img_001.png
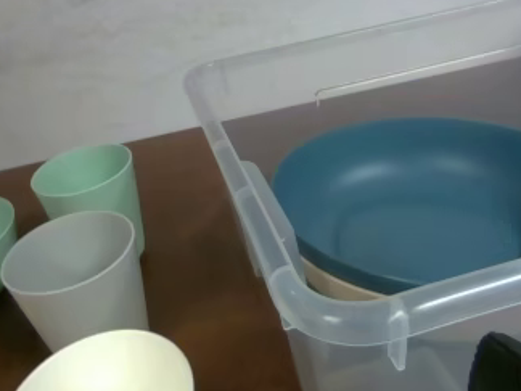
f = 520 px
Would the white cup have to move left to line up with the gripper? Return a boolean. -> false
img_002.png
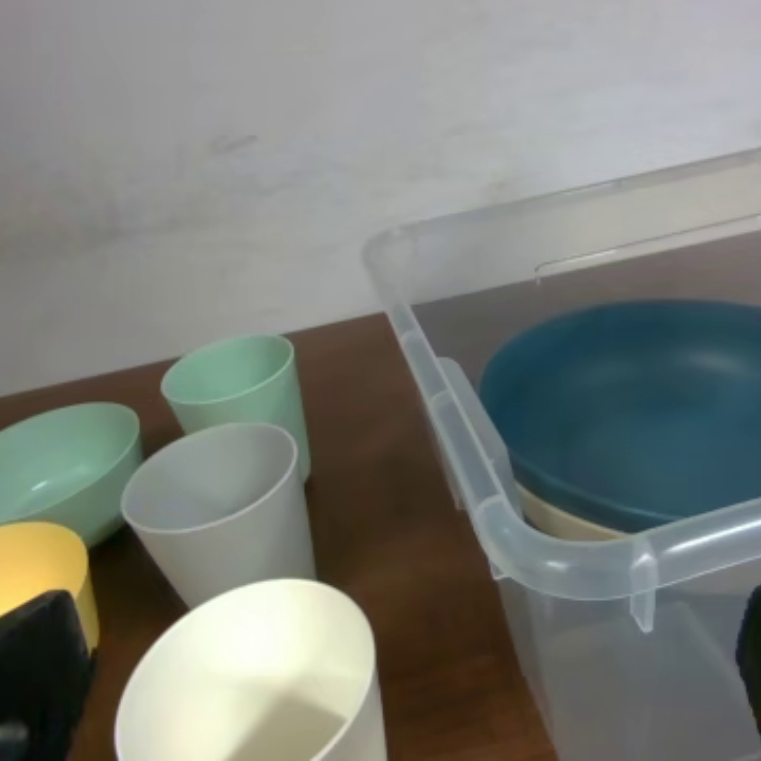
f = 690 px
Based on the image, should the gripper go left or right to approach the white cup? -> left
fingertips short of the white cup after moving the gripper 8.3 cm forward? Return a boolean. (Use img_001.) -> true
